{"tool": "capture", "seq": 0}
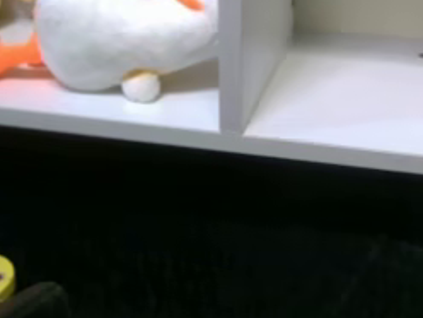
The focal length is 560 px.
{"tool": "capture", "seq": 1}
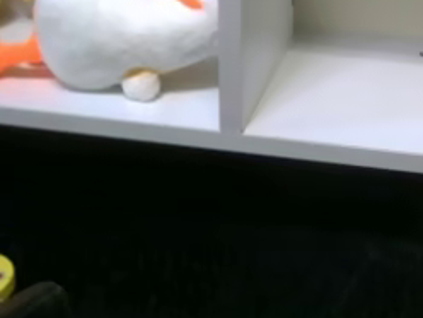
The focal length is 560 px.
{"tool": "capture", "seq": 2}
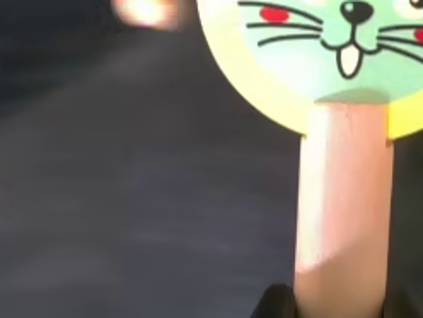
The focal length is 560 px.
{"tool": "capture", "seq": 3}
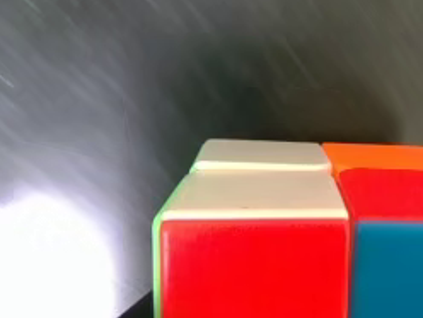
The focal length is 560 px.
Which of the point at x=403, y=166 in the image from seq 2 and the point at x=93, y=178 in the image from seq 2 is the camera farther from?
The point at x=93, y=178 in the image from seq 2.
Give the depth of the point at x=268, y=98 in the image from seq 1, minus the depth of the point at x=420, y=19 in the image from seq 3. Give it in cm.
22cm.
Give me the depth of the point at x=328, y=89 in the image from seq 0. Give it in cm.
36cm.
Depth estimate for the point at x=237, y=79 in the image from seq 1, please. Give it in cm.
31cm.
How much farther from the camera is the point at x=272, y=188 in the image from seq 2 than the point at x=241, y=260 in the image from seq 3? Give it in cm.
15cm.
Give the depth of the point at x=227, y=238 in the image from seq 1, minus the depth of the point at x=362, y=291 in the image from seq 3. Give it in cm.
32cm.
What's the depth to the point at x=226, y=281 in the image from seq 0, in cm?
36cm.
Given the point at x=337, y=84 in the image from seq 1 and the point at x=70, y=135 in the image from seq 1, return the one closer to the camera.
The point at x=337, y=84 in the image from seq 1.
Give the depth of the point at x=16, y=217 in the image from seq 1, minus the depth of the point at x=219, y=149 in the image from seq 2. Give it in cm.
20cm.
